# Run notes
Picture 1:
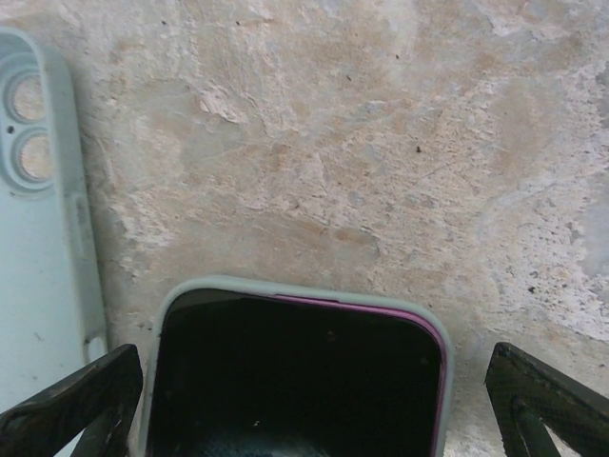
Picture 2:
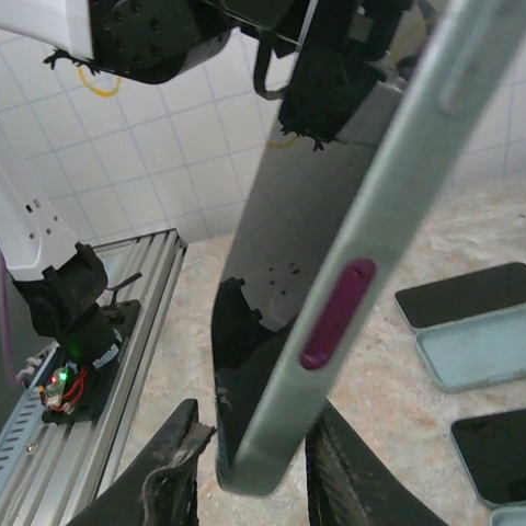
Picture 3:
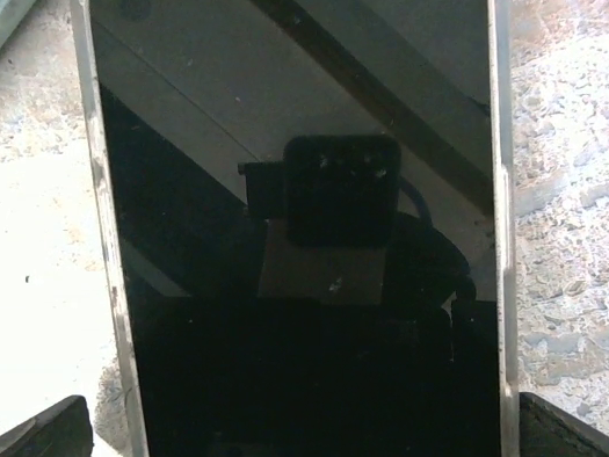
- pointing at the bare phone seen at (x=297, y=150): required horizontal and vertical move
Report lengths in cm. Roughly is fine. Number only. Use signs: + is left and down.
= [0, -5]
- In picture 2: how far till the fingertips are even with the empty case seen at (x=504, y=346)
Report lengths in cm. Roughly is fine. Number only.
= 26
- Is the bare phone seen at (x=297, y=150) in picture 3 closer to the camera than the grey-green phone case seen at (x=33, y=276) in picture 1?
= Yes.
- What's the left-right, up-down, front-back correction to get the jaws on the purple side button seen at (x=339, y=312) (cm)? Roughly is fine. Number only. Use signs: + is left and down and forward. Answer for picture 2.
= [-1, -4, -1]
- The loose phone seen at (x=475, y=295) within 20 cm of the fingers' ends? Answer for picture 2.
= No.
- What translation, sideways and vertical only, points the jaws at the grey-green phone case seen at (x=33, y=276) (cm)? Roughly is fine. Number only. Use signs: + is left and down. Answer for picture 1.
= [8, -1]
